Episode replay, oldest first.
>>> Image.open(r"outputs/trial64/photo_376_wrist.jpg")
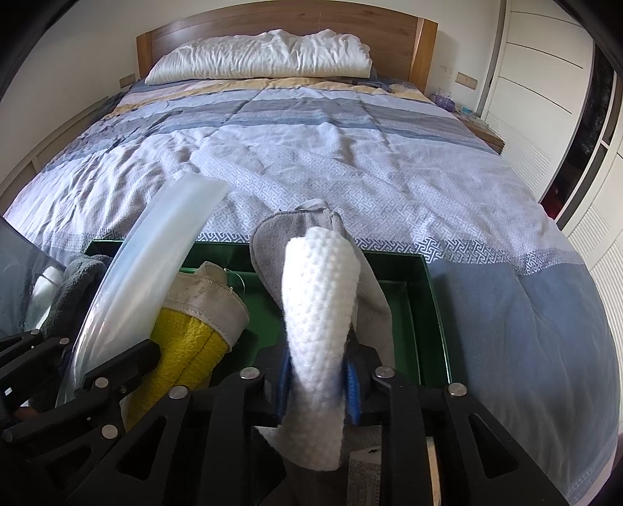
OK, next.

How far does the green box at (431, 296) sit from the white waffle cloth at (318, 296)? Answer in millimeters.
85 mm.

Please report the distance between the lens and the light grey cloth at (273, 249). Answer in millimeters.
152 mm.

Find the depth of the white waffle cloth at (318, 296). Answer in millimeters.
95 mm.

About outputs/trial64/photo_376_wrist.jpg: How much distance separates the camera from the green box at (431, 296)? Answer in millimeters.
142 mm.

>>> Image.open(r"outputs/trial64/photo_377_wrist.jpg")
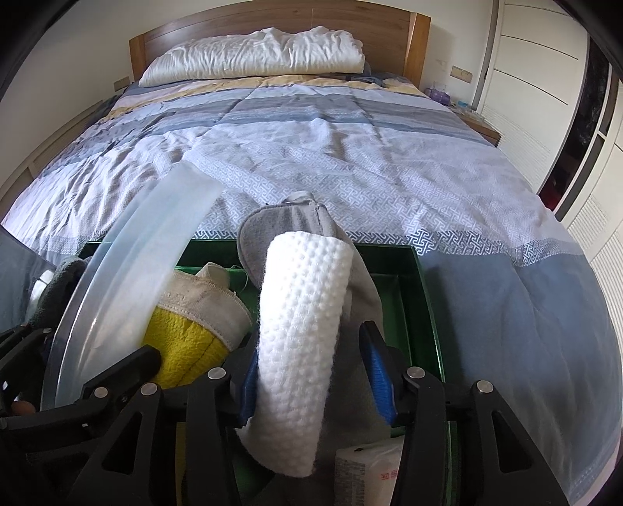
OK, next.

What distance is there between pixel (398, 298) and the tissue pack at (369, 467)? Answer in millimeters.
122 mm.

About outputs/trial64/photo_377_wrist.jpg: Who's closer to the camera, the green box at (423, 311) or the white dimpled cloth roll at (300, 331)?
The white dimpled cloth roll.

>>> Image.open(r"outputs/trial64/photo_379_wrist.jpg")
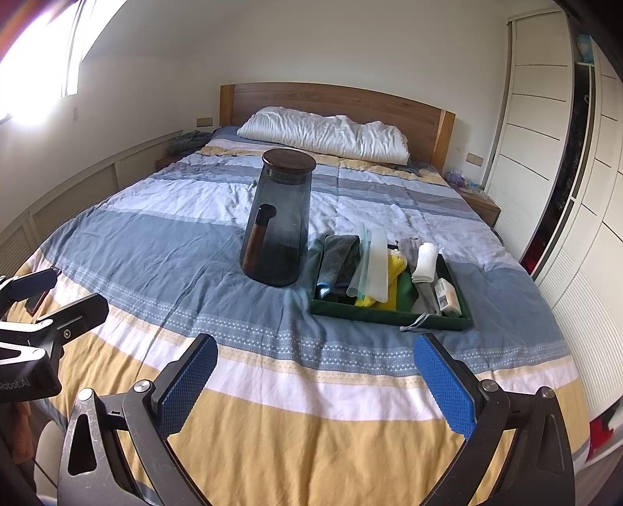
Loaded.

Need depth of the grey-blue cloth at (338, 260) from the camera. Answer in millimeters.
456 mm.

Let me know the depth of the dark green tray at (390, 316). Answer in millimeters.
407 mm.

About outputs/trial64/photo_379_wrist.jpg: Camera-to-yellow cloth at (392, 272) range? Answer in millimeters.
478 mm.

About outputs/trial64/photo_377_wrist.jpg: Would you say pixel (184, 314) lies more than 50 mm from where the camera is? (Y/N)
Y.

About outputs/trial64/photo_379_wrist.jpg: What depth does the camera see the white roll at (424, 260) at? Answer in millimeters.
477 mm.

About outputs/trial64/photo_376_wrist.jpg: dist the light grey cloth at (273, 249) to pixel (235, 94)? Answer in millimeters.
756 mm.

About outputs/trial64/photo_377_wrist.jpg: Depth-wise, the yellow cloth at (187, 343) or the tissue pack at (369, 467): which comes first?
The tissue pack.

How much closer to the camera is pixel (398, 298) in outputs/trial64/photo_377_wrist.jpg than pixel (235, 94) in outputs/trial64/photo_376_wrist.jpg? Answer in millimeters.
445 mm.

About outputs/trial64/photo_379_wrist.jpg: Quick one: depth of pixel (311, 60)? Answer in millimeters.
1311 mm.

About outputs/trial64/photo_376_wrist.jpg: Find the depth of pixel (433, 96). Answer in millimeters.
1090 mm.

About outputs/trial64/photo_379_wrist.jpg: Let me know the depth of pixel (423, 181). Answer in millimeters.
1211 mm.

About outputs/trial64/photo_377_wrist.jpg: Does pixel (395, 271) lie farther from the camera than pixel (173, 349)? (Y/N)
Y.

